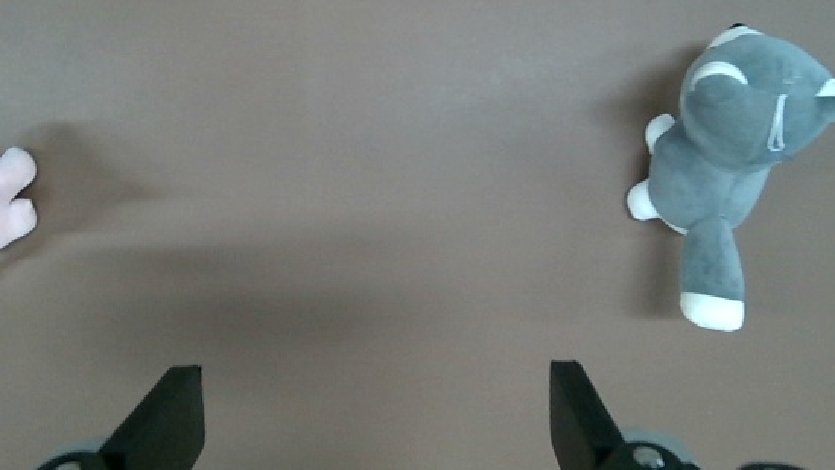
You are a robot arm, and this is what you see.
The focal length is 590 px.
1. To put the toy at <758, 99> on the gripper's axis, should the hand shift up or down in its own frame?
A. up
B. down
A
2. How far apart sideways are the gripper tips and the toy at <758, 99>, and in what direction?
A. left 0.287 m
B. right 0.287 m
B
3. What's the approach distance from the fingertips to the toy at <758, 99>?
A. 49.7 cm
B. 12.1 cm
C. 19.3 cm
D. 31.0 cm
D
